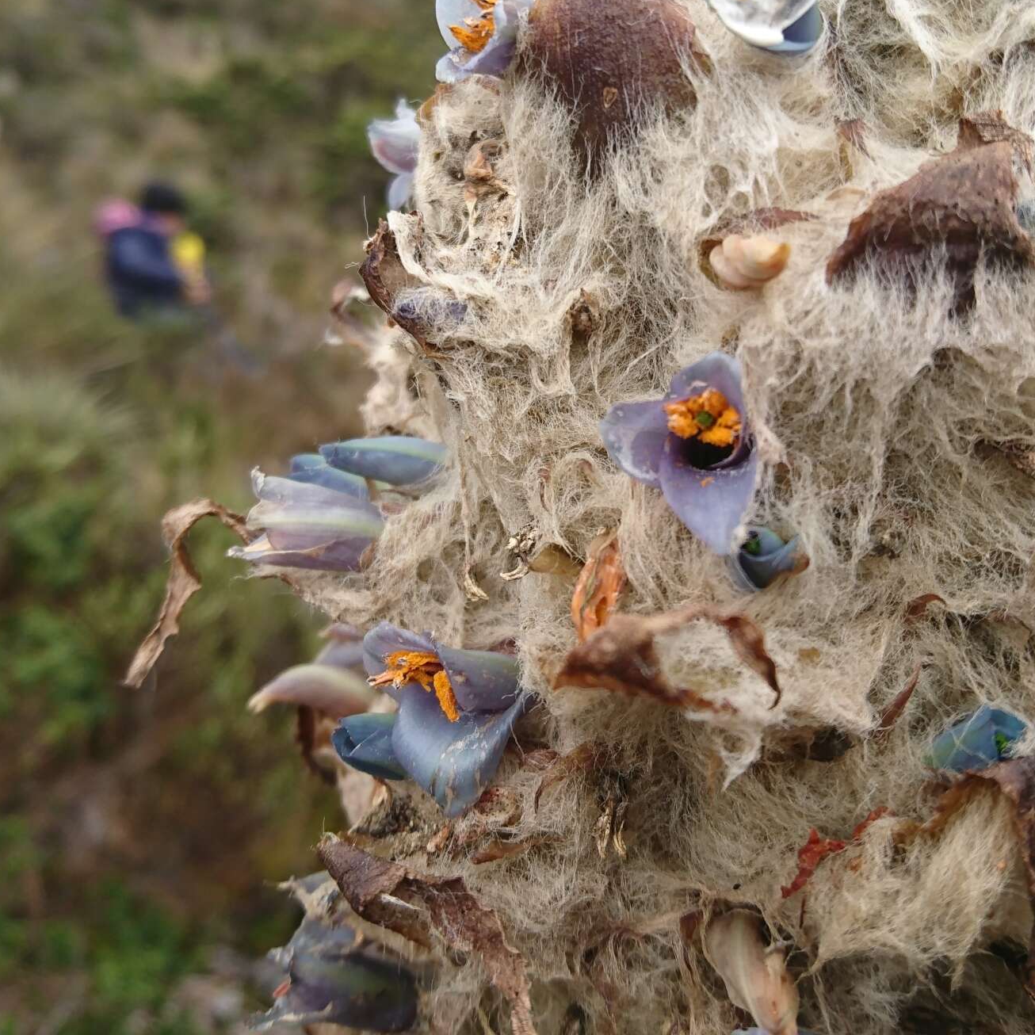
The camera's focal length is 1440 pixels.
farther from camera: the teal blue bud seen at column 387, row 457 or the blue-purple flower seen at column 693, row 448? The teal blue bud sits farther back.
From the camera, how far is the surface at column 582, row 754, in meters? Approximately 0.228 meters.
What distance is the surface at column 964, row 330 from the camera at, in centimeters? 20.3 centimeters, roughly.
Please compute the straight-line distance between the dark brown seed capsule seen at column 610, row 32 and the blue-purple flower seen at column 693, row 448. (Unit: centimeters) Roughly 6.7 centimeters in a straight line.
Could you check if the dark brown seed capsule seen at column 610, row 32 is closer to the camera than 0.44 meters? Yes
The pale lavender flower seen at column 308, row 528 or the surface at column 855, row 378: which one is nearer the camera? The surface at column 855, row 378 is nearer the lens.
